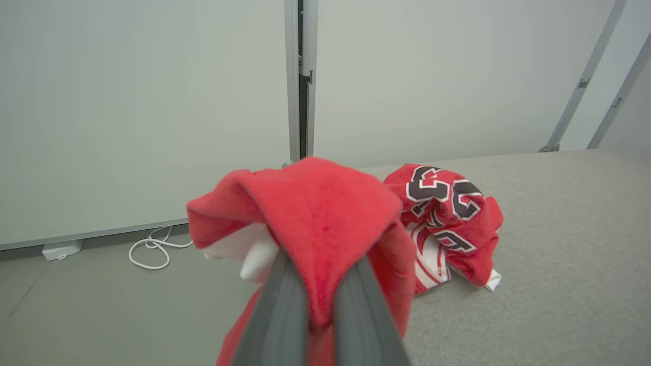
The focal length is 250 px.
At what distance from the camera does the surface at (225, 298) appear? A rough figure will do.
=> The surface at (225, 298) sits about 0.62 m away.
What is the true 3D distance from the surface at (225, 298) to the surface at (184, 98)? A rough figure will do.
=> Just about 0.51 m.
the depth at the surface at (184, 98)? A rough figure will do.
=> 0.58 m, roughly.
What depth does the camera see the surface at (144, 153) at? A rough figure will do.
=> I'd estimate 0.62 m.
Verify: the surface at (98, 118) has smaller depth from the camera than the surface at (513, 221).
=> Nope
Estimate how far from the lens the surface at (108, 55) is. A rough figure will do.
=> About 0.50 m from the camera.
